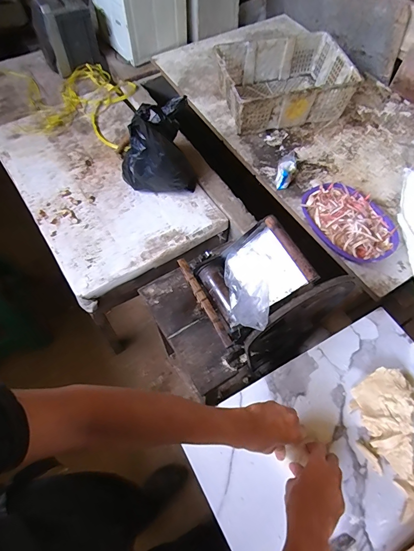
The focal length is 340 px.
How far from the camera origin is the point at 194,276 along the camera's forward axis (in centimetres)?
76.3

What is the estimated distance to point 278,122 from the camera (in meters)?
1.305

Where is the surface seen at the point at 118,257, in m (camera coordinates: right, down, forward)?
(-0.280, -0.058, 1.073)

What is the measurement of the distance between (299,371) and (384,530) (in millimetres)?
268

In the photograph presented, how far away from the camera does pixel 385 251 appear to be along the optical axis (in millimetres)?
975

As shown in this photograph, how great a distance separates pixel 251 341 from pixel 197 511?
912mm

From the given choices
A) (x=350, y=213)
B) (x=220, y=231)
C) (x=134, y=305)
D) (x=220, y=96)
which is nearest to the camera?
(x=350, y=213)

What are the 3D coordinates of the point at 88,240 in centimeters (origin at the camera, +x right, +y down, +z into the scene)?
(-38.3, -11.3, 109.5)

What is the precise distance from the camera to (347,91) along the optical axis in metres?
1.257

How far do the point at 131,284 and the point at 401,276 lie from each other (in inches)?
32.48

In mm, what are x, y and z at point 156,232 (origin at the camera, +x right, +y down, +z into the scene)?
(-168, -143, 1120)

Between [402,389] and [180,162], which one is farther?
[180,162]

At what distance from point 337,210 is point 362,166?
0.330 meters

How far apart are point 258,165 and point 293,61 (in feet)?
1.899

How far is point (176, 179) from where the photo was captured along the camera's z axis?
3.656 feet

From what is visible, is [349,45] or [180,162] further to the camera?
[349,45]

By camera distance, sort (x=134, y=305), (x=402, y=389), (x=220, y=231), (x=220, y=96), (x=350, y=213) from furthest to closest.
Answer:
(x=134, y=305)
(x=220, y=96)
(x=220, y=231)
(x=350, y=213)
(x=402, y=389)

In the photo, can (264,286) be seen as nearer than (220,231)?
Yes

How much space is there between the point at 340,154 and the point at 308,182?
198mm

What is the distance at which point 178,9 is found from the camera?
4.827ft

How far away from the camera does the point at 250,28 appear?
174.6 cm

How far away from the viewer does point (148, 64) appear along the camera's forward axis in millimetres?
1589

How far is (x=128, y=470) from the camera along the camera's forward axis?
1.253 m
